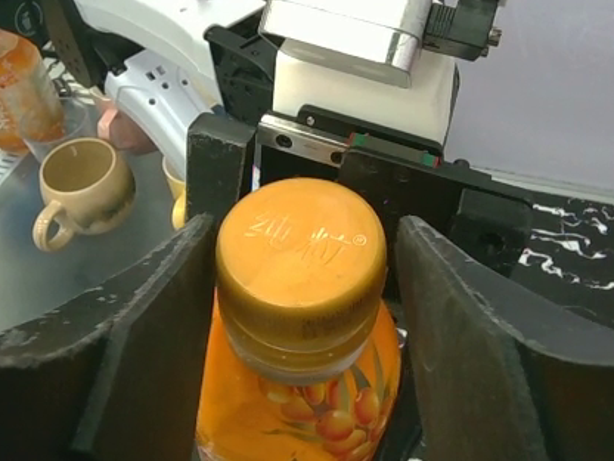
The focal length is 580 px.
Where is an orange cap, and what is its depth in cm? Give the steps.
Position in the image: (300, 244)
Edge pixels: (301, 179), (301, 373)
Apparent size = 373 - 179 = 194 px
Actual size ~ 4.5 cm
Depth = focal length * actual size / apparent size = 580 * 4.5 / 194 = 13.5 cm
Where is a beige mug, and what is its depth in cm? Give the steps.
Position in the image: (87, 182)
Edge pixels: (59, 144), (93, 234)
Apparent size = sqrt((93 - 59)**2 + (234 - 144)**2) = 96 px
Actual size ~ 11.0 cm
Depth = focal length * actual size / apparent size = 580 * 11.0 / 96 = 66.5 cm
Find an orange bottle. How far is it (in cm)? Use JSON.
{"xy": [2, 82], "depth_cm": 69.7}
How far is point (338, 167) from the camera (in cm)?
19.6
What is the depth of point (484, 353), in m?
0.082
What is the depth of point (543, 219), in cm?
67.6
